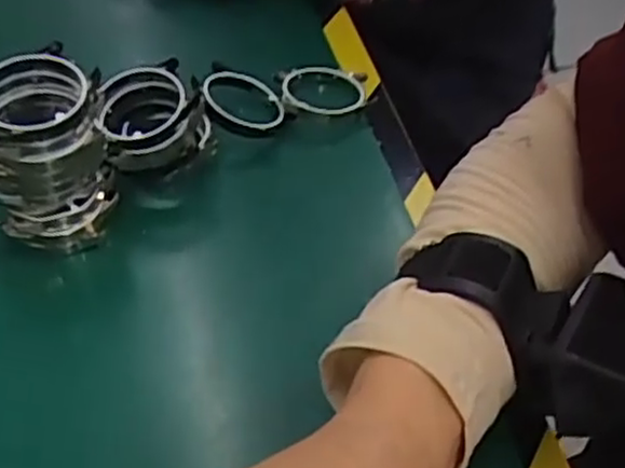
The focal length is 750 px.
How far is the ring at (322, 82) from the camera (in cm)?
41.7
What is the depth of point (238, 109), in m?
0.400
